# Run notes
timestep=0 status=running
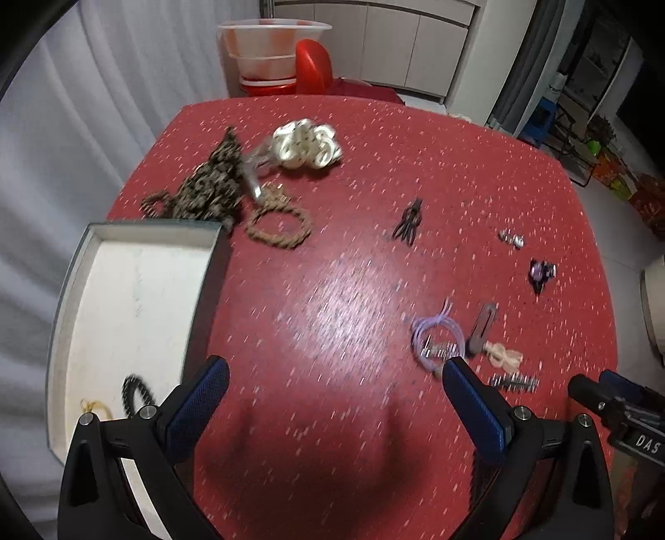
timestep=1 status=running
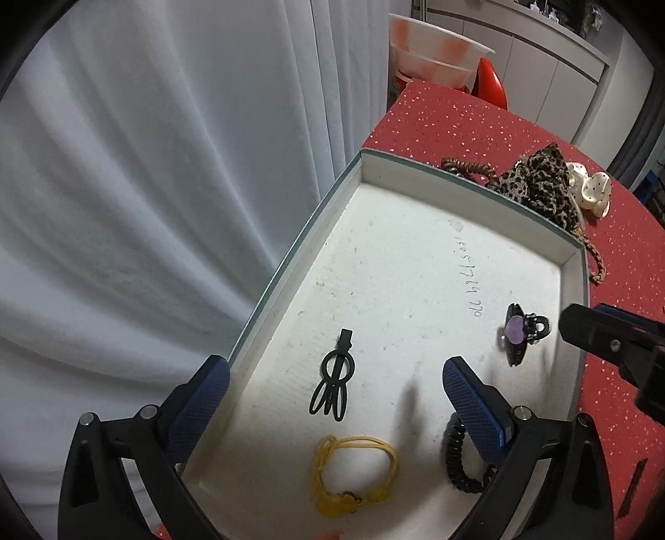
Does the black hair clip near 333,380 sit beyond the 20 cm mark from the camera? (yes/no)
no

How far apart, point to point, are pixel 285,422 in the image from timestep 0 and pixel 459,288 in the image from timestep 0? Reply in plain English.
It comes to 19.0 cm.

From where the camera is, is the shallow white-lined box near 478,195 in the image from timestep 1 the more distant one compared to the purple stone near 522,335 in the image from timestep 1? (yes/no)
yes

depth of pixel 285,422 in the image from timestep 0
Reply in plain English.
Estimated at 17.3 cm.

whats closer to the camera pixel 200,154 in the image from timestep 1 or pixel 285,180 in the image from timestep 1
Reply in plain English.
Pixel 200,154 in the image from timestep 1, it seems.

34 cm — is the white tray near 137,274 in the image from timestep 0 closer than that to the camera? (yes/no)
yes

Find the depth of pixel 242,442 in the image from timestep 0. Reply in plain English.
It's roughly 16.4 cm from the lens.

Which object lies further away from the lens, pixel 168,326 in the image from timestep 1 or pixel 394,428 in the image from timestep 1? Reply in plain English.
Looks like pixel 168,326 in the image from timestep 1.

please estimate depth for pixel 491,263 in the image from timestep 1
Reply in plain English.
16.9 cm, roughly.

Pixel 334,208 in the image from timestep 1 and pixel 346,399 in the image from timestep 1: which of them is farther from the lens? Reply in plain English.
Pixel 334,208 in the image from timestep 1 is the farther one.

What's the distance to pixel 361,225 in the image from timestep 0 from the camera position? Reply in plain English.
Approximately 24.0 cm.

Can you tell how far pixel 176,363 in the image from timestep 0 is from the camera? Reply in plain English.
18.0 cm.

